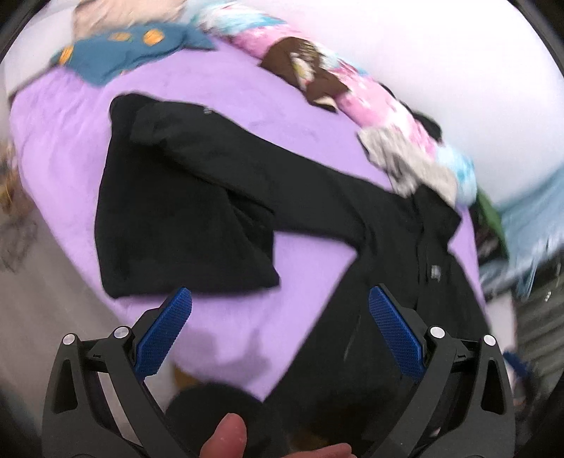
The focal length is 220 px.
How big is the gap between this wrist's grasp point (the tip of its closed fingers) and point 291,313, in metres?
0.258

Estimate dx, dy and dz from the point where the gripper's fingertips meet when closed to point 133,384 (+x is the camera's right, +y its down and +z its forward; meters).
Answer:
(-0.044, 0.012, -0.088)

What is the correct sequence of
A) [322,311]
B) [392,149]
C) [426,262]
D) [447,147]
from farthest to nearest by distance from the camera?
[447,147], [392,149], [426,262], [322,311]

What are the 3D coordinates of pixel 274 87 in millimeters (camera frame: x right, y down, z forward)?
(-14, -582, 746)

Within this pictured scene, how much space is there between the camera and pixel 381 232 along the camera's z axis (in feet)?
1.674

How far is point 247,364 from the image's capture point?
30.6cm

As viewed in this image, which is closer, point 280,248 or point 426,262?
point 280,248

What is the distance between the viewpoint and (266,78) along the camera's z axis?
76.7cm

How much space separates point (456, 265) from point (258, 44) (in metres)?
1.309

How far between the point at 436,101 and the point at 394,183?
824 mm

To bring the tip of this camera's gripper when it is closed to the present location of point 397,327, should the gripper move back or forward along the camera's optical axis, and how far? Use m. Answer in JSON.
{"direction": "back", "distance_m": 0.052}

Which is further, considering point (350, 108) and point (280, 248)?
point (350, 108)

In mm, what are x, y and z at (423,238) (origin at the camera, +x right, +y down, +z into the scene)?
(456, 21, 580)

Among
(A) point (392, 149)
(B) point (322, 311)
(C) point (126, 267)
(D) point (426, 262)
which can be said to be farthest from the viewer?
(A) point (392, 149)

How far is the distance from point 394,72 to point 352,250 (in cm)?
121.0

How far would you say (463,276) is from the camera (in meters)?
0.574

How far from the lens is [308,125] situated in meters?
0.684

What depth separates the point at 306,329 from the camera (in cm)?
35.8

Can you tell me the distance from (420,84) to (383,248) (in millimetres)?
1174

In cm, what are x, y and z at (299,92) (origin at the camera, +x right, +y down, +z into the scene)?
(9.0, -59.6, 80.1)

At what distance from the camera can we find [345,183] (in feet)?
1.883

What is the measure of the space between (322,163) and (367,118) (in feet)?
1.614

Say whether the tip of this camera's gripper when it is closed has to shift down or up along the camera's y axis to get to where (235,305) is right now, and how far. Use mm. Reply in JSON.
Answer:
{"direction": "down", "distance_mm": 86}

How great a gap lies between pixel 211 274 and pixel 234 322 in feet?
0.322

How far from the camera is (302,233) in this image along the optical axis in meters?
0.445

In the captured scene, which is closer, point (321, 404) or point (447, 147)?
point (321, 404)

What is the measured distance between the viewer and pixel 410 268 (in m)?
0.502
